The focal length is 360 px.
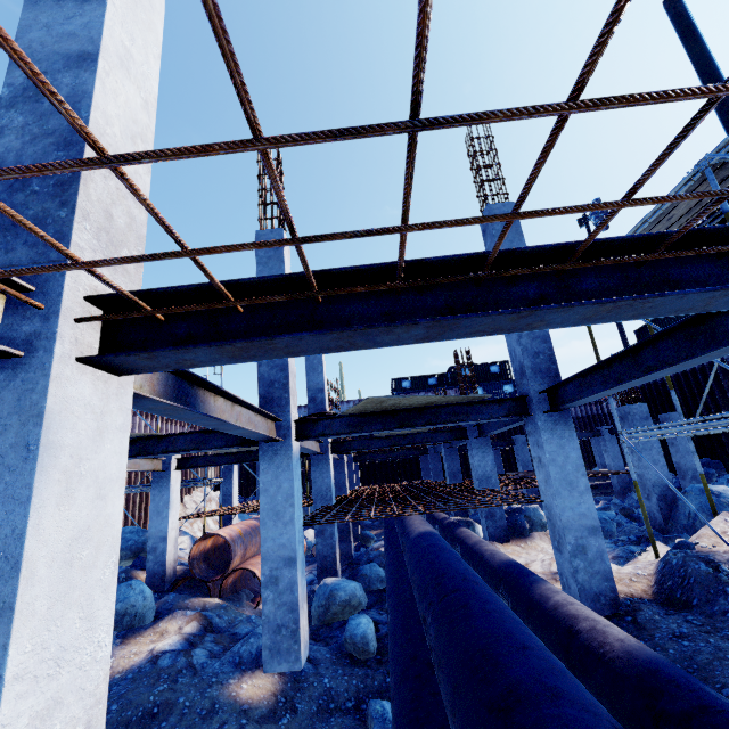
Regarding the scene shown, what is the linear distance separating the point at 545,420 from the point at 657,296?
5.10 m

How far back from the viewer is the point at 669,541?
8.99 meters

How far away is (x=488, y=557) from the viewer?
6426 mm

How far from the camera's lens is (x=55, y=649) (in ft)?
5.34

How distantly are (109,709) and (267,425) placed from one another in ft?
15.1

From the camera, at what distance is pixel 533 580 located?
15.9ft

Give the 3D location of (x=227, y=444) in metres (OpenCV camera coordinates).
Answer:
(-2.59, 1.52, 6.88)

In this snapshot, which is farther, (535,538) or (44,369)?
(535,538)

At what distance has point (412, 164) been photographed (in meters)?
1.21

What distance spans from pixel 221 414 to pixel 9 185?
283 centimetres

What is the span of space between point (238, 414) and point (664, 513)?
12.3 m

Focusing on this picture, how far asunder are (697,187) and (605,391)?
484cm

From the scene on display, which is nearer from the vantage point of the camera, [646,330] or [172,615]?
[172,615]

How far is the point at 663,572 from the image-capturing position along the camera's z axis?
6066mm

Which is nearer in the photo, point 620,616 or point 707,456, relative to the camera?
point 620,616

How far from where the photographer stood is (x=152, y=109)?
9.72ft

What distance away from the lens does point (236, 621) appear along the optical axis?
8.33 meters

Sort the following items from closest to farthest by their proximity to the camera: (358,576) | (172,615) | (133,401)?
(133,401) < (172,615) < (358,576)

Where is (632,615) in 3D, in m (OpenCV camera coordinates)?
(4.00, 3.74, 5.43)

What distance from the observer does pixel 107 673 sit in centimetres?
190

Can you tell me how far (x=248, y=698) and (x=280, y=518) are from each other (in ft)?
8.79

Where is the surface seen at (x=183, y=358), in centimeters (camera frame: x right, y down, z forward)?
(-101, -3, 203)

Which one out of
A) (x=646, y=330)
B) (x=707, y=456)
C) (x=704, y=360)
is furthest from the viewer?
(x=646, y=330)
